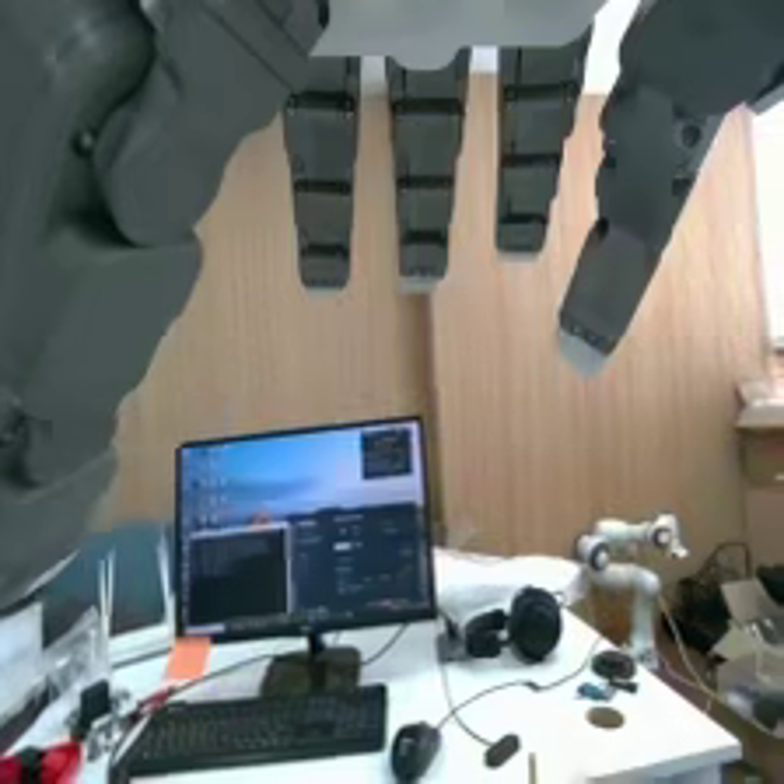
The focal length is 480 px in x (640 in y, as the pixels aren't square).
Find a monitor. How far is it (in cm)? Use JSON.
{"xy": [306, 526], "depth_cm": 101.5}
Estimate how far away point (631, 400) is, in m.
2.846
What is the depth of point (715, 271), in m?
2.984
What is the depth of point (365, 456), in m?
1.035
